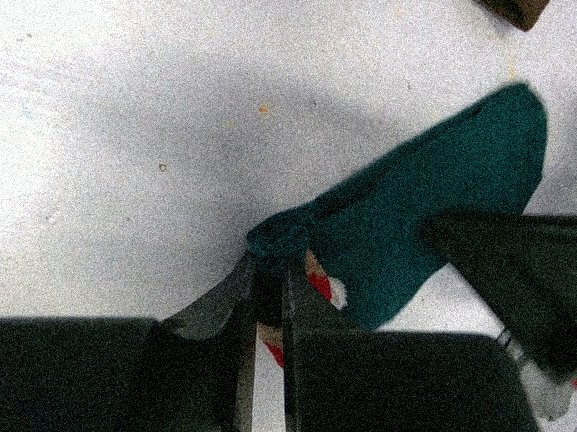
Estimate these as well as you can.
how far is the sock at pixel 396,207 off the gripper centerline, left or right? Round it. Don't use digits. Right by six centimetres.
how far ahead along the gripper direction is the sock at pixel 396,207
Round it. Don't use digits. Three centimetres.
